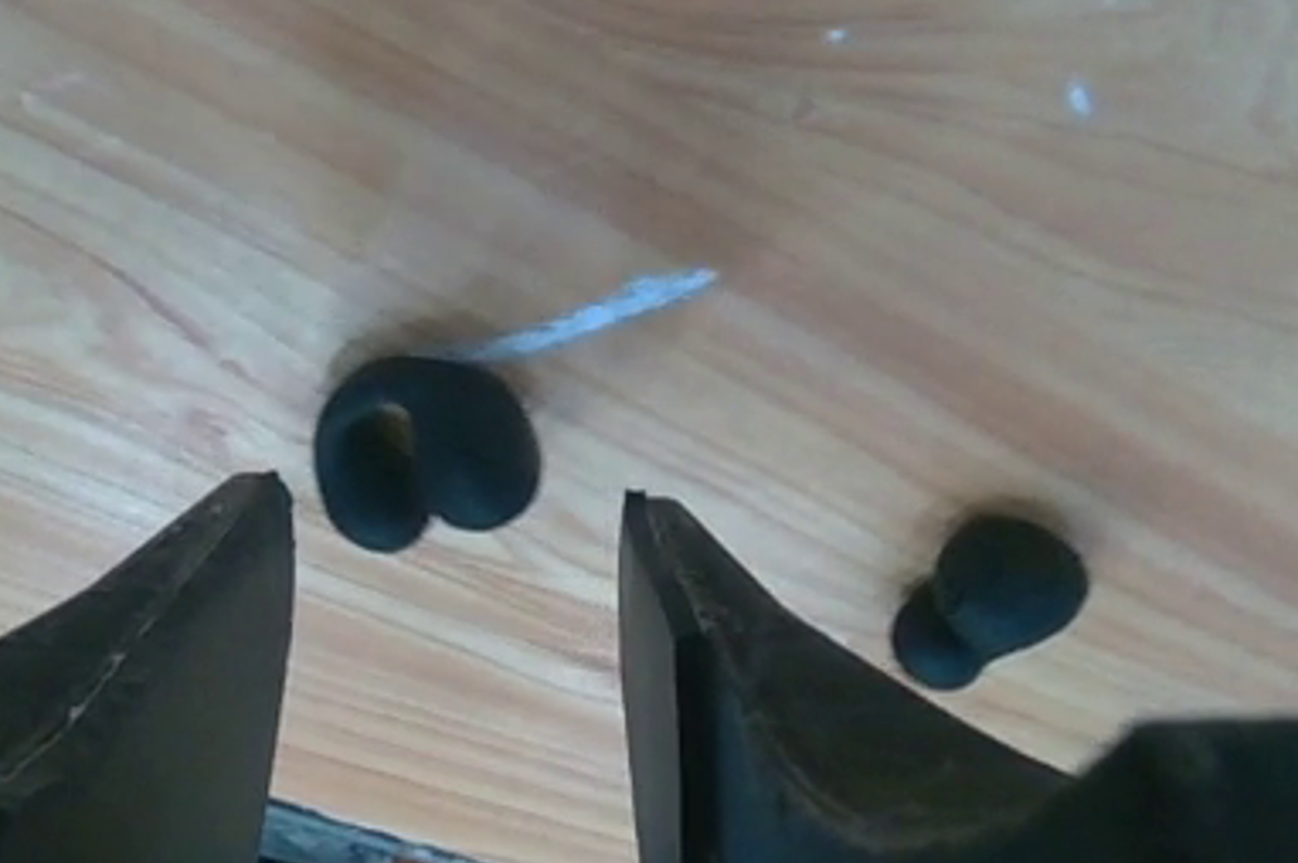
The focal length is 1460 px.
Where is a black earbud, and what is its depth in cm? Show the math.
Pixel: (426, 450)
Endpoints: (318, 473), (529, 422)
Apparent span = √((529 − 318)² + (473 − 422)²) = 217 px
True span ≈ 2.4 cm
Depth = focal length × true span / apparent span = 1460 × 2.4 / 217 = 16.1 cm
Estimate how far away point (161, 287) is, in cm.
15.6
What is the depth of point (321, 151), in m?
0.14
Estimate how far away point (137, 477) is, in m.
0.18
